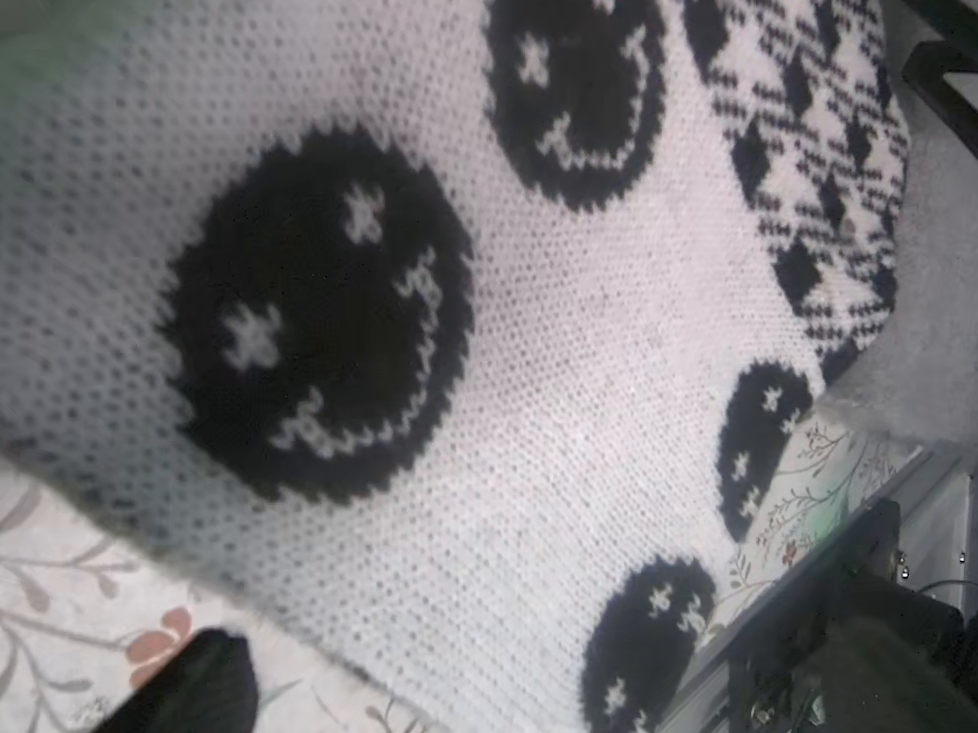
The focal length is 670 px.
[request] Need the left-right offset of the grey cloth located at <928, 387> wrt the fingertips. Answer in m. Use signs: + is left.
[reply] -0.209
[request] How far forward, along the gripper's axis, is the grey cloth located at <928, 387> from the tips of the jaws (m)?
[reply] 0.229
